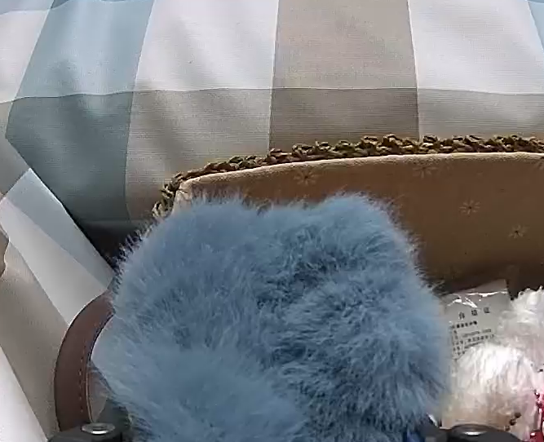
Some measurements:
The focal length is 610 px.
[request] depth of the point at column 49, row 384
Roughly is fine. Tell me briefly.
[reply] About 18 cm.
[request] please estimate depth for the point at column 182, row 50
Roughly is fine. Tell me briefly.
[reply] Roughly 28 cm.
[request] farther from camera: the point at column 399, row 187 than the point at column 23, row 433?
[reply] yes
[request] Any idea how far the point at column 296, row 354 is from the point at column 49, row 384? Roughly is fine. Tell me briefly.
[reply] About 10 cm, straight-line.
